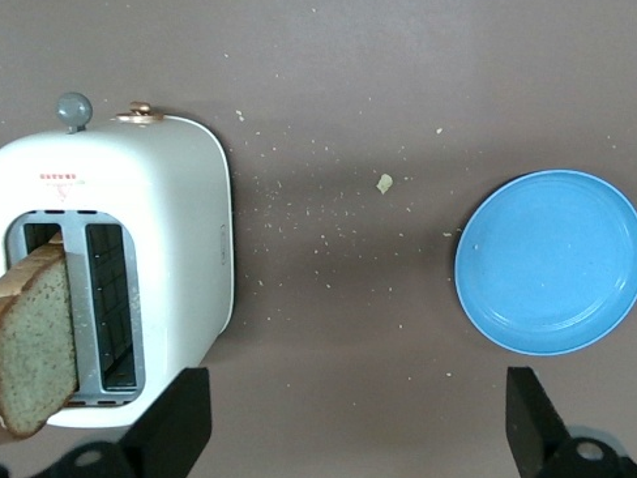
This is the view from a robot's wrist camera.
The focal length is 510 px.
**Which direction, left or right, in the camera's frame, would you tell someone to slide the gripper so it sits level with the toaster side to side?**
left

**If the wrist turned the camera away from the plate located at (551, 260), would it be turning right or left?**
left

